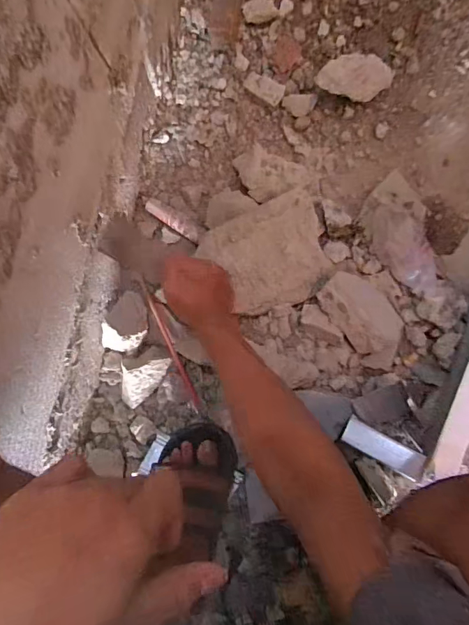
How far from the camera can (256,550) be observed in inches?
25.61

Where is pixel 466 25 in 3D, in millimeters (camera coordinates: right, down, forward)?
(368, -455, 690)

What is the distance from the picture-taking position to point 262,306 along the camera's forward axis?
63.5 centimetres

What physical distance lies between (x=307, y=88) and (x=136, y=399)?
1.853ft

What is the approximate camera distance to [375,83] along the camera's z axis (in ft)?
2.142

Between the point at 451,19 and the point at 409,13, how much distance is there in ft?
0.226

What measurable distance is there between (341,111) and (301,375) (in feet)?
1.395

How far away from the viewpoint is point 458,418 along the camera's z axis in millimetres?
547

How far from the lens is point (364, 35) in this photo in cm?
69.0

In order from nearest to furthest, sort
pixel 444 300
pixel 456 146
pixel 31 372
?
pixel 31 372
pixel 444 300
pixel 456 146

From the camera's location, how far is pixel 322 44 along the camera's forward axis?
70.0cm

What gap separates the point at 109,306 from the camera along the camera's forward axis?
64.3 centimetres

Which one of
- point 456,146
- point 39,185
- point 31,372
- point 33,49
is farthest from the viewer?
point 456,146

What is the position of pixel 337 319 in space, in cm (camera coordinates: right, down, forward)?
(14.6, 1.0, 61.6)

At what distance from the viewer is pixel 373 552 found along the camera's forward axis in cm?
29.8

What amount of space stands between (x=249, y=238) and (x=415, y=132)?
0.323m

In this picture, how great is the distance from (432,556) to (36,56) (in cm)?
48.9

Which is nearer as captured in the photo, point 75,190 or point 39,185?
point 39,185

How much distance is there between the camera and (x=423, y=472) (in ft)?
1.767

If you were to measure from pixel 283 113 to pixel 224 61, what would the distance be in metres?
0.132

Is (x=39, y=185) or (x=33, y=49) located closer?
(x=33, y=49)

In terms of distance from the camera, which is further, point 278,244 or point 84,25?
point 278,244

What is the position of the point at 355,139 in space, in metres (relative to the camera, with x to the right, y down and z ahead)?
(0.192, -0.276, 0.692)
